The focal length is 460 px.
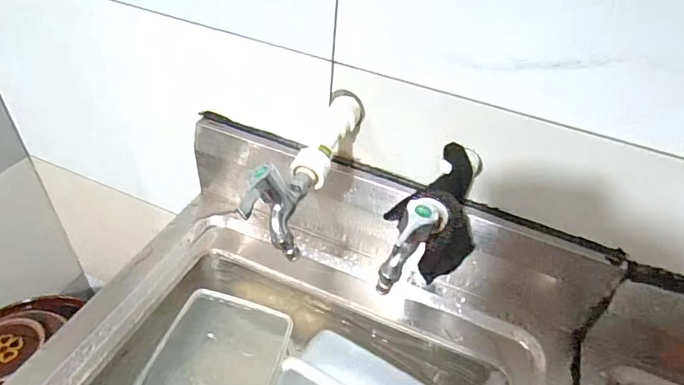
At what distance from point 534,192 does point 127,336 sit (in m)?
0.543

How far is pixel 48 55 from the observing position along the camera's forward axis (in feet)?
2.875

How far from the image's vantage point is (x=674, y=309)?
21.78 inches

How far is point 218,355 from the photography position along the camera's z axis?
596 millimetres

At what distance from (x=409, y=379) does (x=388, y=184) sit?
25.8 cm

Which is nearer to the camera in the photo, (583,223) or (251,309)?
(583,223)

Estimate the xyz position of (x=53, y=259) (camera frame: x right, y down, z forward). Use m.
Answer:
(-0.770, 0.179, 1.224)

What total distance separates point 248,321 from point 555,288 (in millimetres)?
440

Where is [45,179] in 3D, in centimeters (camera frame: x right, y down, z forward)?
(-73.0, -3.1, 112.8)

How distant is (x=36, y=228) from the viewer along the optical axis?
3.842 feet

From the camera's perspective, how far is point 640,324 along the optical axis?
0.570 meters

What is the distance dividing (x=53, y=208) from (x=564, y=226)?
3.882 ft

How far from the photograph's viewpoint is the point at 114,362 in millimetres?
553

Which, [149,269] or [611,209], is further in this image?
[149,269]

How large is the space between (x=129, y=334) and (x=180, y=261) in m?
0.119

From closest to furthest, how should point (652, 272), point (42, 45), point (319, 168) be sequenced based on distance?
point (319, 168), point (652, 272), point (42, 45)

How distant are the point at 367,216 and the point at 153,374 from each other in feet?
1.114

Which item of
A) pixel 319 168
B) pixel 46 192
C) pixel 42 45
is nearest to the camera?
pixel 319 168

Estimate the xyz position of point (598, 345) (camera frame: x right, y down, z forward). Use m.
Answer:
(0.333, 0.199, 0.595)

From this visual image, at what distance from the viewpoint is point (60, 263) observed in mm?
1241

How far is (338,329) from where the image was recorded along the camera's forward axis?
65.9 centimetres

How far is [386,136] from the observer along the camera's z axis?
2.524 ft

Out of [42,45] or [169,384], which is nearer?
[169,384]
